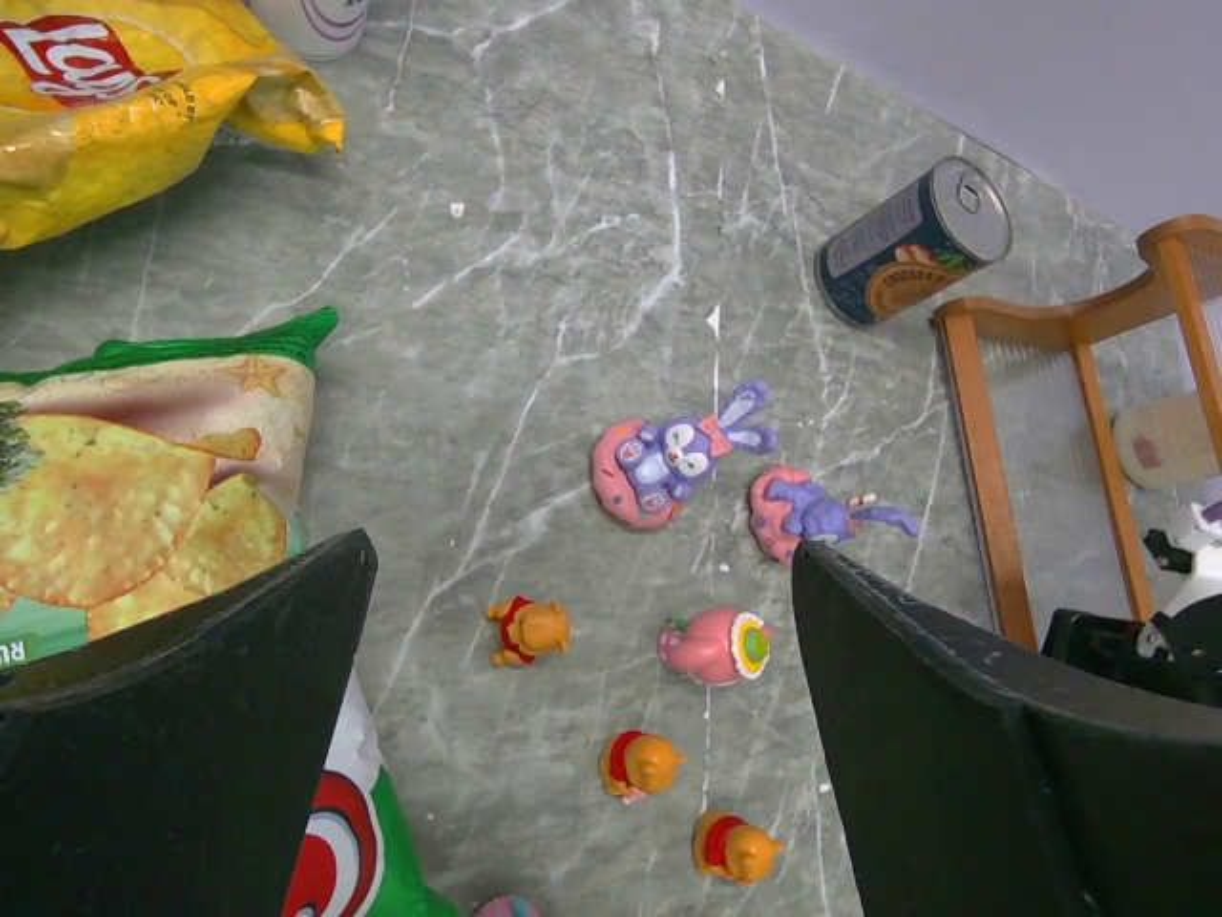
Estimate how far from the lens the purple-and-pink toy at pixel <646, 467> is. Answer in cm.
I'd estimate 40.4 cm.
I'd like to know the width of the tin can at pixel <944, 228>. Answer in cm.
Somewhere near 6.7 cm.
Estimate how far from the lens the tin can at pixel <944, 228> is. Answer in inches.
The depth is 17.9 in.
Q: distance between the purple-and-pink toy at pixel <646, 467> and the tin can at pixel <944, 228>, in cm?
roughly 24.1 cm
